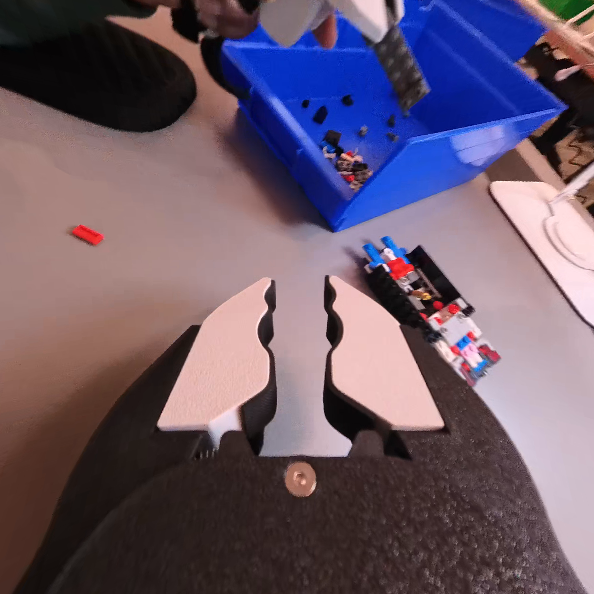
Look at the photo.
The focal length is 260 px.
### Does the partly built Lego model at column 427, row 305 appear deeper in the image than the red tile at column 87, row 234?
Yep.

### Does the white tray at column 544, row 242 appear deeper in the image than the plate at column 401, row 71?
Yep.

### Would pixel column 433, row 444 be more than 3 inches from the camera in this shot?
Nope.

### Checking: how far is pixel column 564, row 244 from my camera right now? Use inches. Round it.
13 inches.

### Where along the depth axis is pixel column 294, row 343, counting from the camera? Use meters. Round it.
0.18 meters.

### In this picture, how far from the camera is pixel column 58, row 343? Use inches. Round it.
6 inches.

